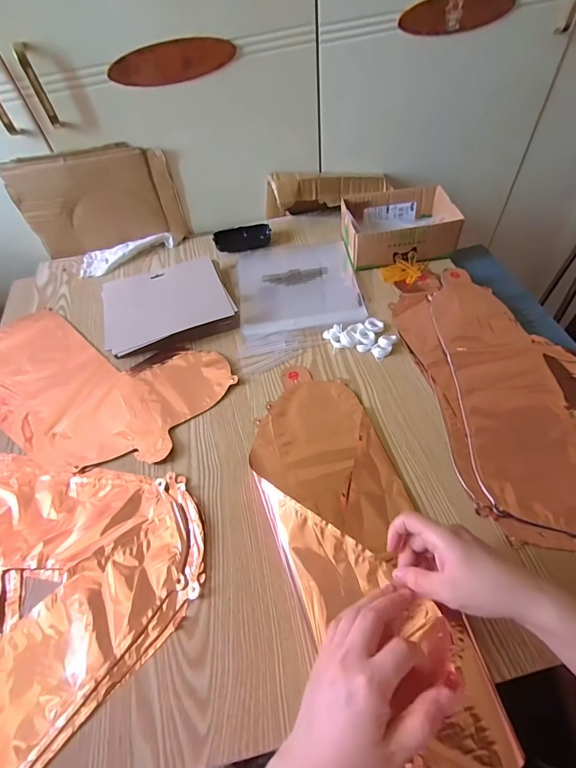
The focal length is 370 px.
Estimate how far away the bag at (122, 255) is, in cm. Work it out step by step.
Endpoints: (80, 269), (179, 241)
Real size: about 20.4 cm
Size in pixels = sqrt((179 - 80)^2 + (269 - 241)^2) = 103 px
Depth = focal length * real size / size in pixels = 370 * 20.4 / 103 = 73.3 cm
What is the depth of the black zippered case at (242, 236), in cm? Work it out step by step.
Endpoints: (214, 243), (271, 232)
Real size: about 11.4 cm
Size in pixels = sqrt((271 - 214)^2 + (243 - 232)^2) = 58 px
Depth = focal length * real size / size in pixels = 370 * 11.4 / 58 = 72.7 cm
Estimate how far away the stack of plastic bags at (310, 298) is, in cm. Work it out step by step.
Endpoints: (239, 309), (355, 275)
Real size: about 20.9 cm
Size in pixels = sqrt((355 - 239)^2 + (309 - 275)^2) = 121 px
Depth = focal length * real size / size in pixels = 370 * 20.9 / 121 = 63.9 cm
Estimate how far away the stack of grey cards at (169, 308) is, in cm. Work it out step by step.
Endpoints: (104, 342), (237, 307)
Real size: about 22.9 cm
Size in pixels = sqrt((237 - 104)^2 + (342 - 307)^2) = 138 px
Depth = focal length * real size / size in pixels = 370 * 22.9 / 138 = 61.4 cm
